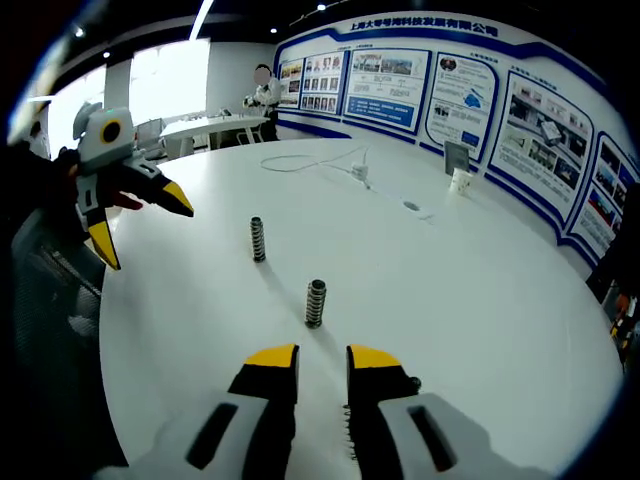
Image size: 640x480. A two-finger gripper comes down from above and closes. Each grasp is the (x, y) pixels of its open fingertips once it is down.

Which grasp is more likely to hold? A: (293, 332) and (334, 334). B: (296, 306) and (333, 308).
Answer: B

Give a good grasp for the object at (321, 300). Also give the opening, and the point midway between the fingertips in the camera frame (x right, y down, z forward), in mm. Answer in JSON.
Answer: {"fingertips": [[281, 298], [348, 314]], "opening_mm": 61, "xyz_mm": [-7, 52, 180]}

